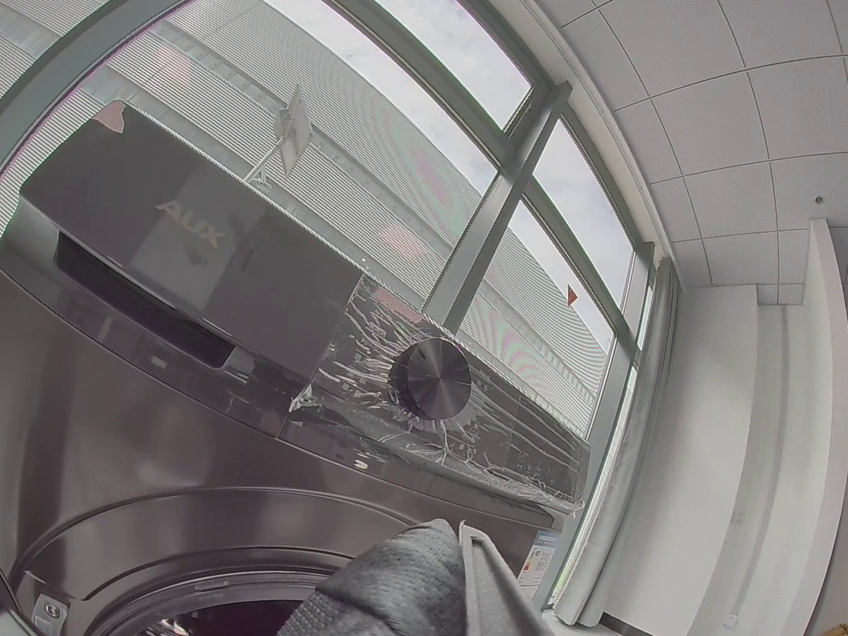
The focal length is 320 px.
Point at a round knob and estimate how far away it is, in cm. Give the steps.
Location: (431, 374)
Edges: (415, 344), (452, 417)
Span in pixels = sqrt((452 - 415)^2 + (417 - 344)^2) = 82 px
Actual span ≈ 5.8 cm
Depth = focal length * actual span / span in pixels = 320 * 5.8 / 82 = 22.6 cm
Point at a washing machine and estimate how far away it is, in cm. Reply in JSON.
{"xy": [189, 410], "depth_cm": 14.5}
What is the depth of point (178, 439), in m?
0.142
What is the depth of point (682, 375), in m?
2.190
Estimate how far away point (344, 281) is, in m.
0.198
